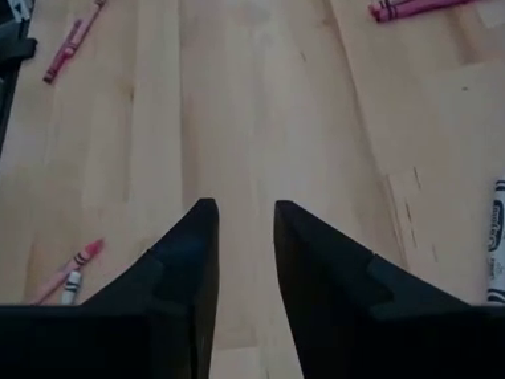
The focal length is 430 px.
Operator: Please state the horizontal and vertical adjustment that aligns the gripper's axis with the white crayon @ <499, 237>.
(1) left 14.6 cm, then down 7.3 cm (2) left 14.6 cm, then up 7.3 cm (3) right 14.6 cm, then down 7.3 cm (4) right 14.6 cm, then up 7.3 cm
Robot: 3
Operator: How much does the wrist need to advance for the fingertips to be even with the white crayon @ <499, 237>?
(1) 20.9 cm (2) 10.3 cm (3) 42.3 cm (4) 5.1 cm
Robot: 2
